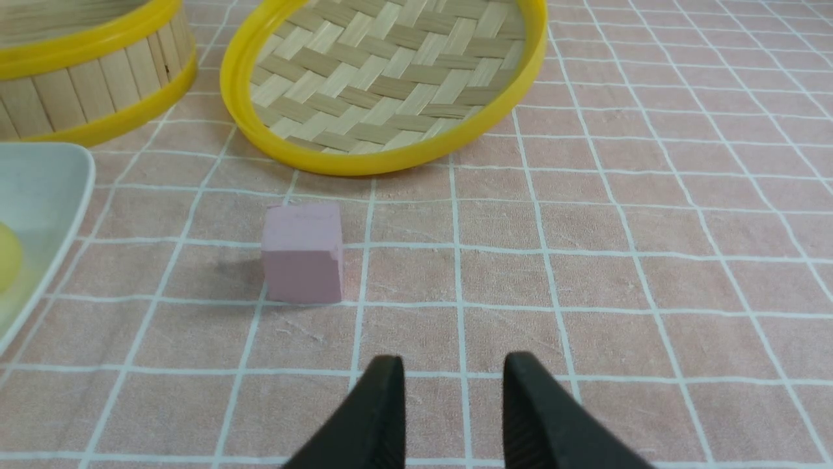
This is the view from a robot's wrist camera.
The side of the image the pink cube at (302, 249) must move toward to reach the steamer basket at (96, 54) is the left.
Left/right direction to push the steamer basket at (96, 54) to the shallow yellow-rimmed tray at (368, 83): right.
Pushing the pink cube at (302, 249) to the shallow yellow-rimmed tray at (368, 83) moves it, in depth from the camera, farther
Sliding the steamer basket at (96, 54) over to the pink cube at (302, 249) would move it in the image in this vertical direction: down.
